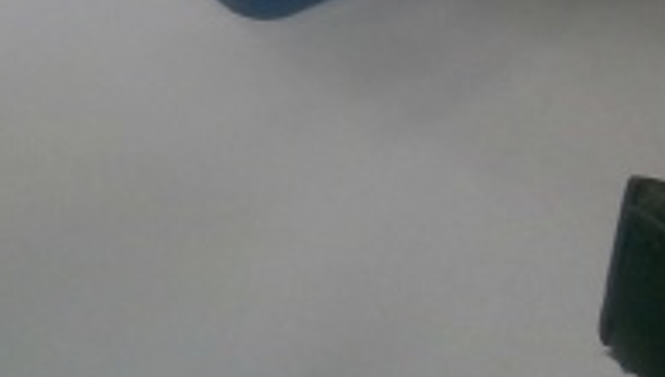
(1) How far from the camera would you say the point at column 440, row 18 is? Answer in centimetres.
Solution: It's 26.4 cm away.
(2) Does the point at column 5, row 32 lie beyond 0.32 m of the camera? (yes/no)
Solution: no
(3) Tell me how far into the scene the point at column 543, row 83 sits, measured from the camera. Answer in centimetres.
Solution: 24.6 cm, roughly.
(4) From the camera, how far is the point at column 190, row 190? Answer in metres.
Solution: Roughly 0.193 m from the viewpoint.
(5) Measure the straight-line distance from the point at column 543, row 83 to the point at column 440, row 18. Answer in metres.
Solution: It's about 0.042 m.
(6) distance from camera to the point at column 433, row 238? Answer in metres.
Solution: I'd estimate 0.196 m.
